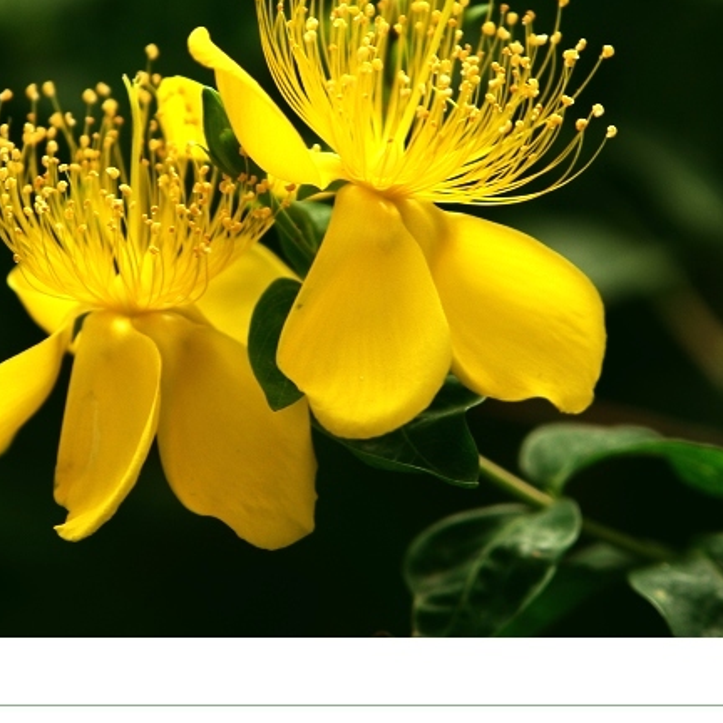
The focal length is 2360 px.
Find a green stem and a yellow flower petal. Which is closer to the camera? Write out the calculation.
Green stem: pixel (628, 539), depth: about 28.5 cm
Yellow flower petal: pixel (365, 323), depth: about 25.3 cm
Compare the depths: 25.3 < 28.5
Closer: yellow flower petal
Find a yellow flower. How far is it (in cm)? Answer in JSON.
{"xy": [404, 169], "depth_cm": 26.3}
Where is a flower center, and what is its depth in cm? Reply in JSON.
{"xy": [419, 76], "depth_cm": 26.6}
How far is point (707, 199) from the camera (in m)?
0.420
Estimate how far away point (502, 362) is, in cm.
25.8
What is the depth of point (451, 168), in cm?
26.6
